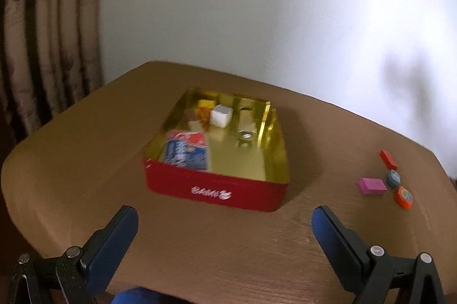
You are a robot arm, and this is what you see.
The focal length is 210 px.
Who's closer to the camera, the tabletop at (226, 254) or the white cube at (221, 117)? the tabletop
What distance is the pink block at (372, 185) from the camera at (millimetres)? 298 millimetres
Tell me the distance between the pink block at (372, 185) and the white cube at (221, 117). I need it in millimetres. 310 millimetres
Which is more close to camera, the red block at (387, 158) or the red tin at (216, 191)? the red tin
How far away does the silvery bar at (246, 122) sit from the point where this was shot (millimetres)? 382 millimetres
